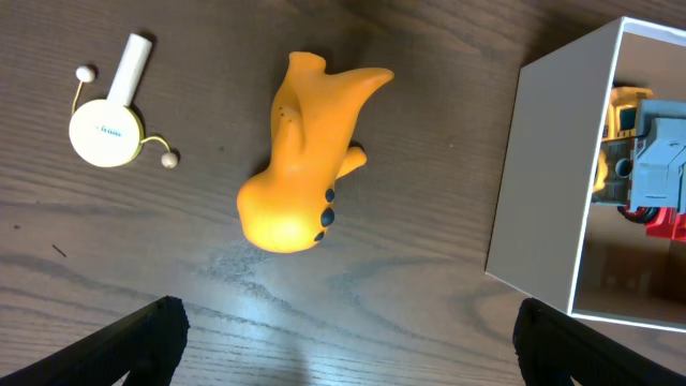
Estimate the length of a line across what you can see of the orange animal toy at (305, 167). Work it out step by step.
Actual size ≈ 13.0 cm
Edge pixels: (274, 251), (341, 72)
Size in the image = √((341 − 274)² + (251 − 72)²) = 191 px
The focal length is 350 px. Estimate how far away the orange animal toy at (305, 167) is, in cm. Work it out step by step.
Distance from the camera = focal length × actual size / size in the image = 350 × 13.0 / 191 = 23.8 cm
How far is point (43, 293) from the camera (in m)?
0.268
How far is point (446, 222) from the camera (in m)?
0.307
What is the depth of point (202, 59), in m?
0.275
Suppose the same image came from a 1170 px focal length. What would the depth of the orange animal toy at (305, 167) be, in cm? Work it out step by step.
Distance from the camera = focal length × actual size / size in the image = 1170 × 13.0 / 191 = 79.6 cm
